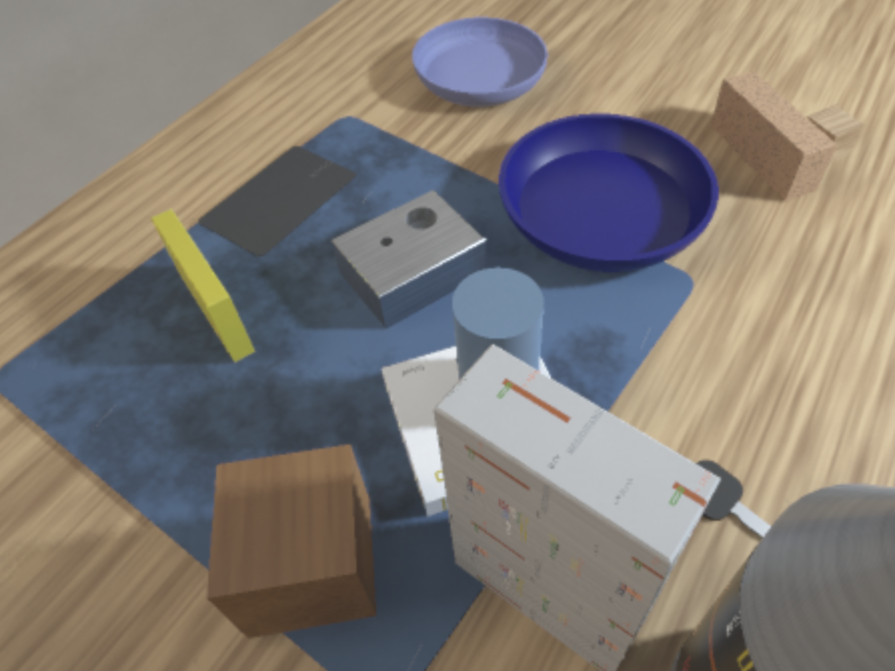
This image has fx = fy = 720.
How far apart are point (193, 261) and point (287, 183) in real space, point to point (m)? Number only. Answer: 0.118
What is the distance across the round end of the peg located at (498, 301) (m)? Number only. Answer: 0.037
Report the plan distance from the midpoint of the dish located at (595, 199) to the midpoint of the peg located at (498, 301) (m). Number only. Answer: 0.150
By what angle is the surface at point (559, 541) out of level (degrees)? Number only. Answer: 90
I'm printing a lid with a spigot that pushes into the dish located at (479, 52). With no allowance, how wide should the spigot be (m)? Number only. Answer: 0.093
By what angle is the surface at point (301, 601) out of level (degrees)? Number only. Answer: 90
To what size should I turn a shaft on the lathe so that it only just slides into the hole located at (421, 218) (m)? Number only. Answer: 0.017
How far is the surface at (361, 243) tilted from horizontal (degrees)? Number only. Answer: 0
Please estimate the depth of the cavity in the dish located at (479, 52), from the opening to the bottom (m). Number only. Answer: 0.016
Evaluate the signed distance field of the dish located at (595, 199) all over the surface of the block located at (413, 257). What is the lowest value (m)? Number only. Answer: 0.023
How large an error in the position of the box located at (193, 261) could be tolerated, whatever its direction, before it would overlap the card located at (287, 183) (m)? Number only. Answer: 0.024
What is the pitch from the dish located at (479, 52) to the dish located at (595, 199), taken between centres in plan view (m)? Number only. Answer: 0.161
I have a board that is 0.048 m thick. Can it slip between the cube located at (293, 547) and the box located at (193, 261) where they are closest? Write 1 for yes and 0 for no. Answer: 1
